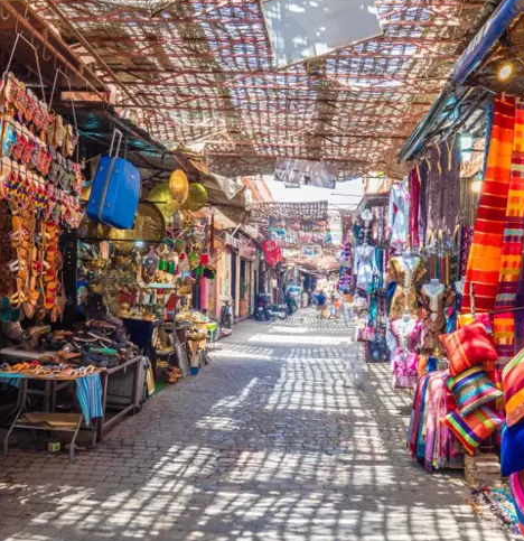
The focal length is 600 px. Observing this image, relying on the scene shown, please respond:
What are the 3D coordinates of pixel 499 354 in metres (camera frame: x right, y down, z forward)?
(1.78, 0.63, 4.41)

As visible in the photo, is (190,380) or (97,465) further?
(190,380)

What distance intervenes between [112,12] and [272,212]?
1839 cm

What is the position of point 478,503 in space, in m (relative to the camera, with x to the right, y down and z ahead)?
(1.73, 1.85, 4.74)

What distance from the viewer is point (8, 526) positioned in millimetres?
4304

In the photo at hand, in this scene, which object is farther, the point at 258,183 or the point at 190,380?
the point at 258,183

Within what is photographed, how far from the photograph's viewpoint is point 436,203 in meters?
6.23

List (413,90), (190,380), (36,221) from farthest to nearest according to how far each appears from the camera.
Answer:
(190,380)
(413,90)
(36,221)

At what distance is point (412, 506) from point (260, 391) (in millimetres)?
5144

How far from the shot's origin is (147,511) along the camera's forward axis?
462cm

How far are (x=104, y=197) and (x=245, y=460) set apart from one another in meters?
3.24

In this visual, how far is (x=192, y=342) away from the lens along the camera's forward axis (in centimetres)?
1182

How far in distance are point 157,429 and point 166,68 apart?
4908 mm

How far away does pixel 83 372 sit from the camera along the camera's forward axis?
6242mm

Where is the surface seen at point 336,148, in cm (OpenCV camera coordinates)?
(154, -253, 1222)

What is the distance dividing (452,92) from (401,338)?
4025 mm

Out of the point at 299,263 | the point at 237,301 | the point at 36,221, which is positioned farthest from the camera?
the point at 299,263

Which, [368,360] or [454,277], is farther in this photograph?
[368,360]

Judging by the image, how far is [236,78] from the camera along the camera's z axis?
27.4 ft

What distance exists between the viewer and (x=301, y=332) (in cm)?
2298

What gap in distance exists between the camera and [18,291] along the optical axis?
5.66 meters

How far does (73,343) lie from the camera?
7285 mm

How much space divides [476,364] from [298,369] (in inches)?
329
